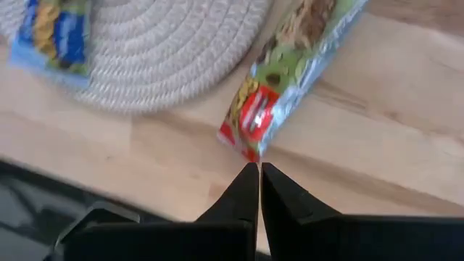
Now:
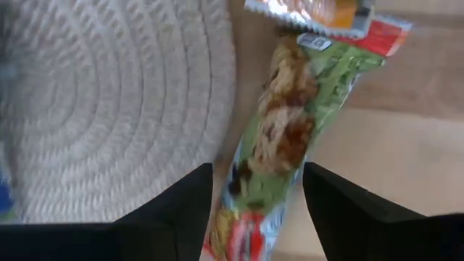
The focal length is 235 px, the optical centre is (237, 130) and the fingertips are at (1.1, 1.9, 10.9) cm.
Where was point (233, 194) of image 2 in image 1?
[258, 63]
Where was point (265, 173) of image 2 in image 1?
[287, 44]
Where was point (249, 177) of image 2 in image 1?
[273, 47]
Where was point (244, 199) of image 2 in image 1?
[265, 67]
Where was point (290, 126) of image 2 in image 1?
[315, 3]
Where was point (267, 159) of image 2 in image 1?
[291, 31]
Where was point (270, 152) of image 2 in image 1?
[295, 25]
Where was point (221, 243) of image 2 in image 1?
[237, 107]
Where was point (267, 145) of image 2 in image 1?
[294, 19]
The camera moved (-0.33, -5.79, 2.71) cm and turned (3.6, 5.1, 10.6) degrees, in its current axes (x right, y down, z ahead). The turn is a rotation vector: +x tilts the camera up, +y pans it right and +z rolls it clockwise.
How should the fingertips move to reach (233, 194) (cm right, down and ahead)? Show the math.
In image 1: (258, 63)
Lens distortion: small
Corrected for the turn = (258, 63) rotated by (-3.6, -5.1, -10.6) degrees = (226, 78)
Disparity in y = 78 - 194 = -116 px
Pixels from centre = 78 - 130 = -52 px
Depth = (focal length * move down - pixels from centre * move ahead) / disparity = (235 * (-5.79) - (-52) * 2.71) / (-116) = (-1360.65 - (-140.92)) / (-116) = -1219.73 / (-116) = 10.5 cm
Right of the camera = (x - centre x) * depth / focal length = (233 - 237) * 10.5 / 235 = -0.2 cm
Down from the camera = (y - centre y) * depth / focal length = (194 - 130) * 10.5 / 235 = 2.9 cm
Offset = (right, down, depth) - fingertips = (-0.2, 2.9, 10.5) - (1.1, 1.9, 10.9) = (-1.3, 1.0, -0.4) cm
Between the fingers? yes
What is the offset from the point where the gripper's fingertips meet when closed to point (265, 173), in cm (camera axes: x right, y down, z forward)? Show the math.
In image 1: (287, 44)
Lens distortion: small
Corrected for the turn = (287, 44) rotated by (-3.6, -5.1, -10.6) degrees = (250, 56)
Disparity in y = 56 - 173 = -117 px
Pixels from centre = 56 - 130 = -74 px
Depth = (focal length * move down - pixels from centre * move ahead) / disparity = (235 * (-5.79) - (-74) * 2.71) / (-117) = (-1360.65 - (-200.54)) / (-117) = -1160.11 / (-117) = 9.9 cm
Right of the camera = (x - centre x) * depth / focal length = (265 - 237) * 9.9 / 235 = 1.2 cm
Down from the camera = (y - centre y) * depth / focal length = (173 - 130) * 9.9 / 235 = 1.8 cm
Offset = (right, down, depth) - fingertips = (1.2, 1.8, 9.9) - (1.1, 1.9, 10.9) = (0.1, -0.1, -1.0) cm
Between the fingers? yes
